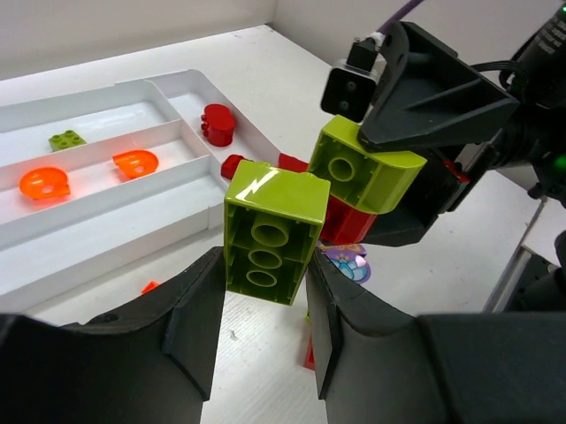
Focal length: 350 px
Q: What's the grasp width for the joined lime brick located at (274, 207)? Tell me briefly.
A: Just about 3.2cm.
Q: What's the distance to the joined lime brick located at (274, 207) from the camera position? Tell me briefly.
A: Maybe 11.0cm.
